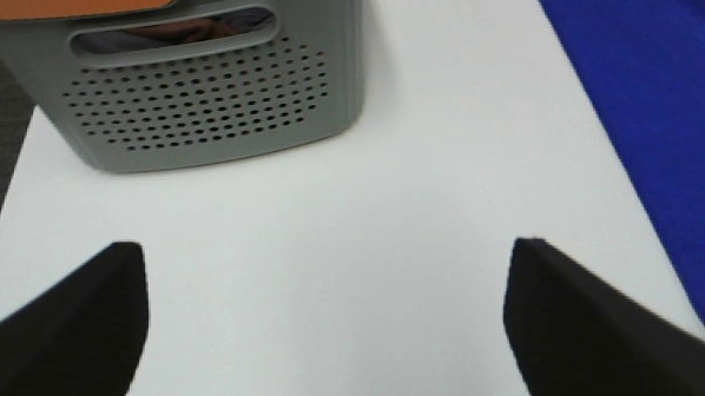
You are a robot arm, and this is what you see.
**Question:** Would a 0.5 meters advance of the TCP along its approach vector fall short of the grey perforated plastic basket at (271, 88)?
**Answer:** no

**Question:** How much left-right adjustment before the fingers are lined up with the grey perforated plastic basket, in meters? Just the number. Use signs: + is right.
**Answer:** -0.033

